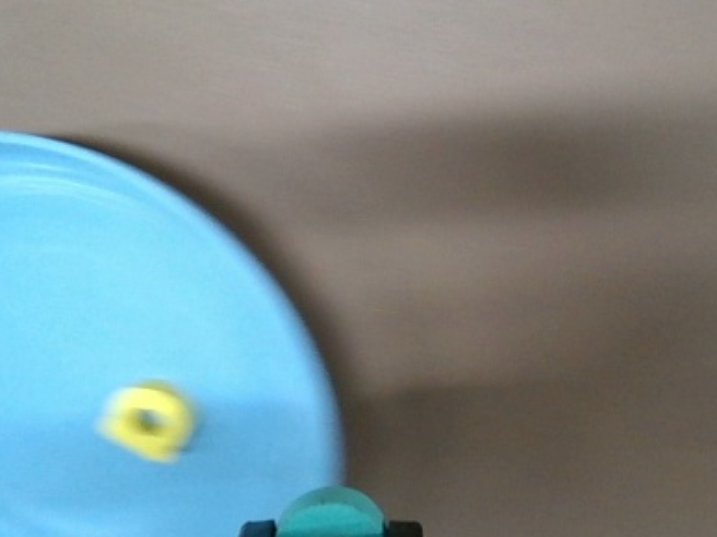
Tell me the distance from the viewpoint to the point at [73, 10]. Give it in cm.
about 21.4 cm
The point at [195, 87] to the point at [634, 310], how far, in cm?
about 14.8 cm
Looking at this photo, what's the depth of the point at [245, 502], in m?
about 0.246 m
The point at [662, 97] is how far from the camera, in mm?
about 198 mm
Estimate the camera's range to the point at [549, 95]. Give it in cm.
about 20.2 cm
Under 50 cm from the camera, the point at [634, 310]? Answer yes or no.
yes
